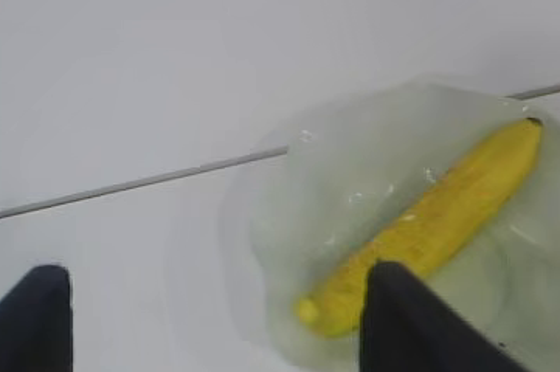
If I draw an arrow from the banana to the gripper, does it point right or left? left
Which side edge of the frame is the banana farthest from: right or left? left
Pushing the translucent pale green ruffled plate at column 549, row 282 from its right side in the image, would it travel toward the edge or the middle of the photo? the middle
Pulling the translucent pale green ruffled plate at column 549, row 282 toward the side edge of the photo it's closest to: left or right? right
